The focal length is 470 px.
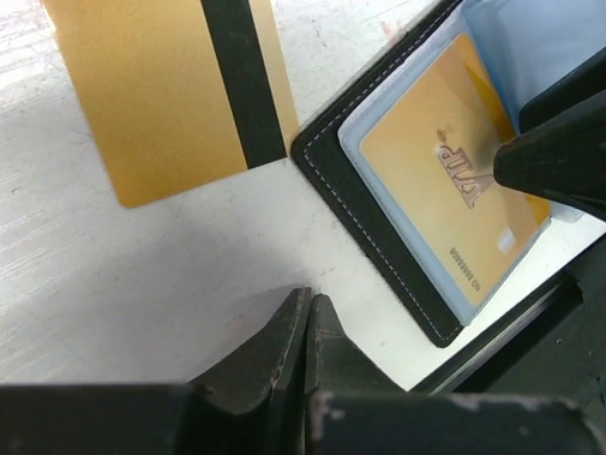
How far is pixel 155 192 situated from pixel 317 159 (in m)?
0.047

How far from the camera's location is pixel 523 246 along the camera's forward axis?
18.7 cm

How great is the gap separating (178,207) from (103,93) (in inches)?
1.28

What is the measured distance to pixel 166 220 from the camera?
0.127m

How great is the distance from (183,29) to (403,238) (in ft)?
0.301

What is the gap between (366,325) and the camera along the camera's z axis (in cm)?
16.7

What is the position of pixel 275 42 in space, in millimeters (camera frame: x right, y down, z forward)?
(-7, -51, 132)

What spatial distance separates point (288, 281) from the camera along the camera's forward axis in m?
0.149

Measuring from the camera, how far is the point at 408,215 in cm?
15.7

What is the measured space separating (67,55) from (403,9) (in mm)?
98

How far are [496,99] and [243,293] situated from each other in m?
0.110

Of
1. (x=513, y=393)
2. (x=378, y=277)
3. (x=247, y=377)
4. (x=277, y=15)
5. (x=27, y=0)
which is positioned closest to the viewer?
(x=247, y=377)

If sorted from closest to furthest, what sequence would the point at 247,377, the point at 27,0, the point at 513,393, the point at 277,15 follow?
the point at 247,377 → the point at 27,0 → the point at 277,15 → the point at 513,393

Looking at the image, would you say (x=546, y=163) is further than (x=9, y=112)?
Yes

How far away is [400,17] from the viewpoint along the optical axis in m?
0.149

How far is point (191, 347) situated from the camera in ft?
0.451

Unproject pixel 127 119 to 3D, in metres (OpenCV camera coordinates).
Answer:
(-0.043, -0.026, 0.118)

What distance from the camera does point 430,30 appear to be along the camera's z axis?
6.01 inches

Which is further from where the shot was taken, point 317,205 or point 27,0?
point 317,205

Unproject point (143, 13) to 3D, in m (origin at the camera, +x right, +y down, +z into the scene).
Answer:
(-0.038, -0.051, 0.116)

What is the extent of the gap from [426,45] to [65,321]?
0.134m

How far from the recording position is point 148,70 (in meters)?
0.118

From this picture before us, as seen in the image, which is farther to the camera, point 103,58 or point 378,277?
point 378,277
